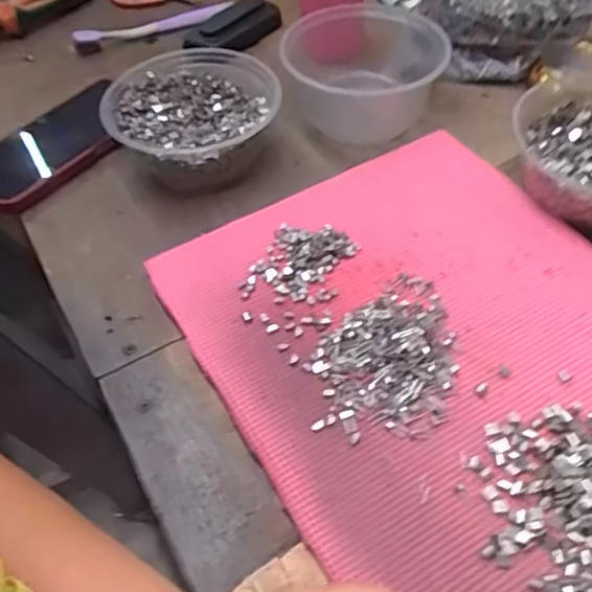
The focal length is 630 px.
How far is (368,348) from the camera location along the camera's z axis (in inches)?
15.22

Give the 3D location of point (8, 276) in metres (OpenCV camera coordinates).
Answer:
(-0.465, -0.031, 1.026)

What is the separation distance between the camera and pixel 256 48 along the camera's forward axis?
693mm

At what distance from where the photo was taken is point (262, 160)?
0.512 metres

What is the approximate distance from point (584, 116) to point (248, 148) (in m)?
0.264

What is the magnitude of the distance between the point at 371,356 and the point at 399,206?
0.137m

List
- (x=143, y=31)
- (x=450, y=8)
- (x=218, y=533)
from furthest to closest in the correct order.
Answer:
(x=143, y=31)
(x=450, y=8)
(x=218, y=533)

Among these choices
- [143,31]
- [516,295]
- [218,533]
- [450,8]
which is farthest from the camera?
[143,31]

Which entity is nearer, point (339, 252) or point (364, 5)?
point (339, 252)

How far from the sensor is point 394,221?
0.457 metres

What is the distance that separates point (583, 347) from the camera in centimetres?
38.7

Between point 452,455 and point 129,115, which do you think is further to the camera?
point 129,115

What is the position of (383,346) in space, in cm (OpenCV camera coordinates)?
(5.3, 3.1, 38.6)

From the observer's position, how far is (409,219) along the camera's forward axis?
45.7 cm

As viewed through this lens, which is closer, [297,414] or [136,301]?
[297,414]

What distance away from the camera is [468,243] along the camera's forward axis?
45.0cm

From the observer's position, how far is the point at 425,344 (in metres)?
0.387

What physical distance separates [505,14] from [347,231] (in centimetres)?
26.7

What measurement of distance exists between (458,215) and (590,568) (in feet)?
0.806

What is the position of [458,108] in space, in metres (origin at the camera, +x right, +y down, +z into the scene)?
(0.150, -0.173, 0.584)

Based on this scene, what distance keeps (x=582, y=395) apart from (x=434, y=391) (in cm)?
8.4

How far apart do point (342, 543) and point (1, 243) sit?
0.822 meters

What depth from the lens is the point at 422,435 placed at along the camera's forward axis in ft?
1.172
